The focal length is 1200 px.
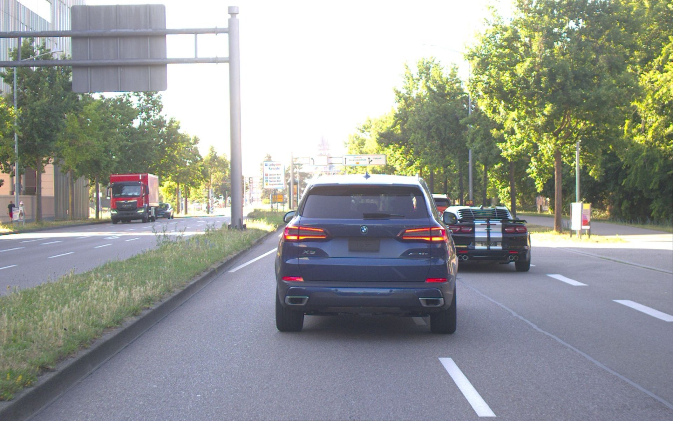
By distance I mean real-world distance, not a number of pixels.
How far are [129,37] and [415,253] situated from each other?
31243 mm

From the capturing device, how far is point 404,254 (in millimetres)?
11846

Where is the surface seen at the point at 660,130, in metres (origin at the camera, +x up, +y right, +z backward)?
(3.53, 15.40, -56.65)

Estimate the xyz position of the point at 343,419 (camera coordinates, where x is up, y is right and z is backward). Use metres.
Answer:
(-1.46, 0.07, -8.25)

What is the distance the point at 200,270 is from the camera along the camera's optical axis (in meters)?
20.1

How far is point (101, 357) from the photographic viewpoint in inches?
401

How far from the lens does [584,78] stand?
136 ft

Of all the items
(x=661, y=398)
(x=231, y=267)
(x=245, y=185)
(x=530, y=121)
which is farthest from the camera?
(x=530, y=121)

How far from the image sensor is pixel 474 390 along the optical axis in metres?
9.39

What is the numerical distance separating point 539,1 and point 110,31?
606 inches

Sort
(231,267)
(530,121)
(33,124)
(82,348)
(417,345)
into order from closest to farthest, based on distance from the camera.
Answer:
(82,348) < (417,345) < (231,267) < (530,121) < (33,124)

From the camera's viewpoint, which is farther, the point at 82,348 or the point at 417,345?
the point at 417,345

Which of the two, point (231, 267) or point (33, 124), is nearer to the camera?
point (231, 267)

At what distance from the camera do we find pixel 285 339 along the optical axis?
42.0ft

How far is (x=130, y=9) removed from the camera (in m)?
41.5

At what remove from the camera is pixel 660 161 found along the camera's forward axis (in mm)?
54896

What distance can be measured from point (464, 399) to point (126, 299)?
18.7ft

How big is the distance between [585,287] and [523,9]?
24888mm

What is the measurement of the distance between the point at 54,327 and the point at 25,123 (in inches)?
2243

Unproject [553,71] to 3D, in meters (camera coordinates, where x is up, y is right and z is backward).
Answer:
(4.55, 7.42, -40.70)

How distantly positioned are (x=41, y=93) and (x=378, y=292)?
63156 millimetres

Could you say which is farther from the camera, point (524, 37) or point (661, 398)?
point (524, 37)

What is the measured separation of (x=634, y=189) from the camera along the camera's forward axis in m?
58.8
